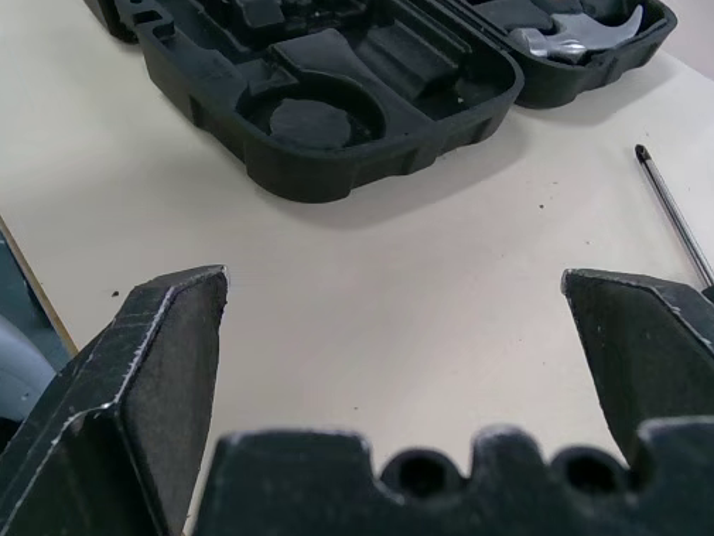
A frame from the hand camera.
depth of the surface at column 587, row 20 31.0 cm
depth of the surface at column 30, row 383 46.2 cm
depth of the surface at column 638, row 157 27.8 cm
depth of the surface at column 560, row 91 28.2 cm
depth of the surface at column 700, row 245 24.5 cm
depth of the surface at column 672, row 259 23.6 cm
From where this photo was taken, how far away is the surface at column 645, row 376? 7.8 cm
Any idea how far the surface at column 30, row 383 is from the surface at column 587, row 20? 48.9 cm
